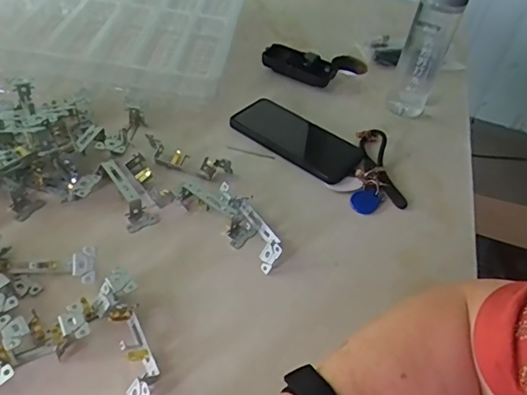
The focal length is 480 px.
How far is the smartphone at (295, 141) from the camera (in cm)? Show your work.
Edges: (240, 110), (354, 171)
Actual size across the line of sight ≈ 16.4 cm
Apparent size = √((354 − 240)² + (171 − 110)²) = 129 px
Depth = focal length × actual size / apparent size = 480 × 16.4 / 129 = 61.0 cm
